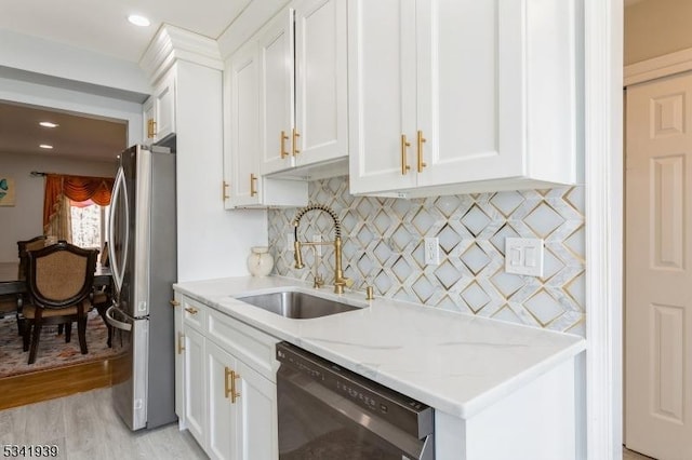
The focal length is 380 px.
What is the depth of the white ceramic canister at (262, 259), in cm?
256.4
